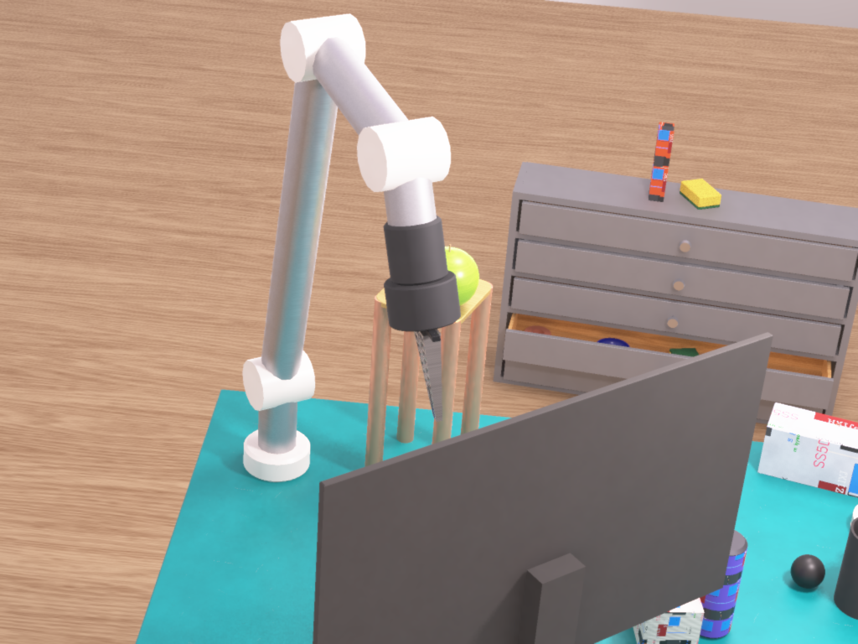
How far does the ball at (808, 571) lie from the point of view of this shot (m)? Leave out the unit.

2.09

How far does the point at (279, 481) lie from the point of view of this shot (m)? Leave out the unit.

2.23

How far does the point at (674, 464) lie from the point of view of this shot (m)? Leave out the unit.

1.73

How far does the point at (389, 247) lie from the point of view of this shot (m)? Leave out the unit.

1.75

How far does the point at (331, 438) lie from the point of view of this shot (m)? Leave out the unit.

2.33

